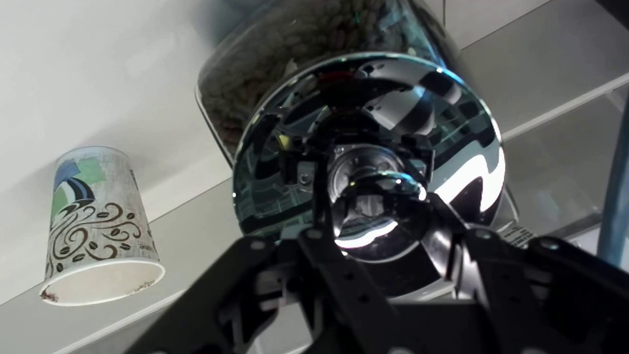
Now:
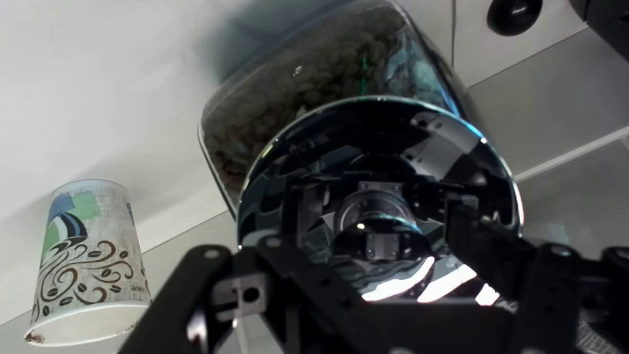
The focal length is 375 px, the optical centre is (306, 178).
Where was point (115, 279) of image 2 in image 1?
[124, 238]
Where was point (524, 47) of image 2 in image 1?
[513, 6]
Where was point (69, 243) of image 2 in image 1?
[77, 205]
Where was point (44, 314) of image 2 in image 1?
[58, 270]
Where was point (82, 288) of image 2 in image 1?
[93, 246]
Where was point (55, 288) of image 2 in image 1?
[66, 247]
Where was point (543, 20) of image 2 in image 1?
out of view
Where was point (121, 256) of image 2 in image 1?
[128, 218]
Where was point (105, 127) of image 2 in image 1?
[107, 91]
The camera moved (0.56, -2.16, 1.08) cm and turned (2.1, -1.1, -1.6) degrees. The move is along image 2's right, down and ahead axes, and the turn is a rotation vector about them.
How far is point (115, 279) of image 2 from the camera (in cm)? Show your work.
Match in image 1: (124, 238)
Lens distortion: small
Without the rotation = (124, 238) rotated by (-2.1, 1.1, 1.6) degrees = (130, 247)
Shift in y = 247 − 279 = -32 px
Pixels from centre = 247 − 178 = 69 px
Depth = (focal length × move down − pixels from centre × move ahead) ÷ shift = (375 × (-2.16) − 69 × 1.08) ÷ (-32) = (-810 − 74.52) ÷ (-32) = -884.52 ÷ (-32) = 27.6 cm
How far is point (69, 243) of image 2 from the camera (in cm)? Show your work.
Match in image 1: (77, 205)
Lens distortion: small
Without the rotation = (77, 205) rotated by (-2.1, 1.1, 1.6) degrees = (85, 212)
Shift in y = 212 − 243 = -31 px
Pixels from centre = 212 − 178 = 34 px
Depth = (focal length × move down − pixels from centre × move ahead) ÷ shift = (375 × (-2.16) − 34 × 1.08) ÷ (-31) = (-810 − 36.72) ÷ (-31) = -846.72 ÷ (-31) = 27.3 cm
